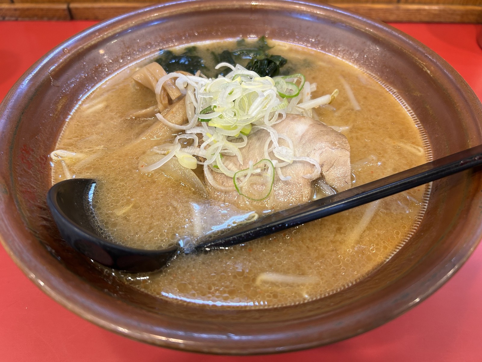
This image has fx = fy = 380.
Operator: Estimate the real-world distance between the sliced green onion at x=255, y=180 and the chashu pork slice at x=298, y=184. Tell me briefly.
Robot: Just about 2.0 centimeters.
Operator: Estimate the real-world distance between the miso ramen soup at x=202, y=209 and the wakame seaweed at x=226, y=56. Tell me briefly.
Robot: Just about 12.3 centimeters.
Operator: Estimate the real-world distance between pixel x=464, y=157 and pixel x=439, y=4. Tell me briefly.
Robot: Just about 24.1 centimeters.
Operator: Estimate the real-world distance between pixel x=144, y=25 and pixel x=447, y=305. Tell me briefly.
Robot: Just about 23.3 centimeters.
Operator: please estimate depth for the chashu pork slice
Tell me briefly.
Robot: Estimated at 18.0 centimeters.
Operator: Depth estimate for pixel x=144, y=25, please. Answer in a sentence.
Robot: That's 24.4 centimeters.
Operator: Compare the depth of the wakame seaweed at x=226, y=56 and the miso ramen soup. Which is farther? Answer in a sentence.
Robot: The farther one is the wakame seaweed.
